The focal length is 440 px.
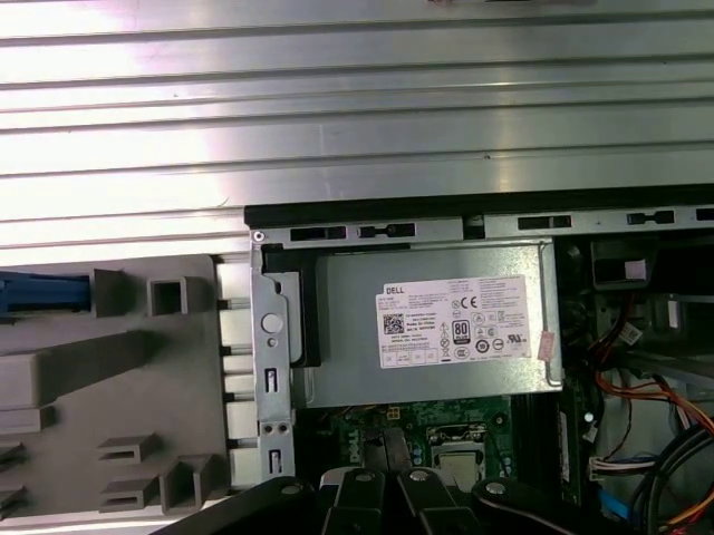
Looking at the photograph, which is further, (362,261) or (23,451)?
(23,451)

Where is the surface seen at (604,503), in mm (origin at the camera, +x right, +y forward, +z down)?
(191, 337, 178)

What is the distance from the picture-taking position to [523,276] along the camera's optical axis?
0.737ft

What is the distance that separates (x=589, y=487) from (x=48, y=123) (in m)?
0.542

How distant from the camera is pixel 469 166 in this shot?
38.8 centimetres

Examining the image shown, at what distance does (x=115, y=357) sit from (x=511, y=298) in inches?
11.07

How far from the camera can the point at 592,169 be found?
1.280 feet

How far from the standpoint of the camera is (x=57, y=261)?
0.376 metres

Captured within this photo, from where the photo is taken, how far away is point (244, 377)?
37.6 centimetres

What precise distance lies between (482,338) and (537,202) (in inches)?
2.86

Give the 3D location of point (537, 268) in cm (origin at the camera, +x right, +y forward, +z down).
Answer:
(9.2, 22.5, -0.2)

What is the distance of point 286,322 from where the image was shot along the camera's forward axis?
207 millimetres

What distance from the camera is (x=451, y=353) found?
0.223 m

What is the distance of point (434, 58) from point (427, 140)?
7.5 centimetres

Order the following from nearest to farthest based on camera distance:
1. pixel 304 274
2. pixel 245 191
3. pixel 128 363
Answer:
pixel 304 274 → pixel 128 363 → pixel 245 191

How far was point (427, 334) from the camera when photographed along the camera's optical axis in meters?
0.223

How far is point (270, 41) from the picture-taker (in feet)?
1.271

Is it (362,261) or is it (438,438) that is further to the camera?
(438,438)

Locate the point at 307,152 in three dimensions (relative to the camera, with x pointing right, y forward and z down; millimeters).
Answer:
(-44, 385, -106)

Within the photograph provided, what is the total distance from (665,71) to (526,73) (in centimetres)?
12.8

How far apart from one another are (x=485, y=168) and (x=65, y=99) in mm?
374

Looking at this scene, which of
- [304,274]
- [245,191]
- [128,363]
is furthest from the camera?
[245,191]

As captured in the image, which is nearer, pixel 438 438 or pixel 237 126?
pixel 438 438
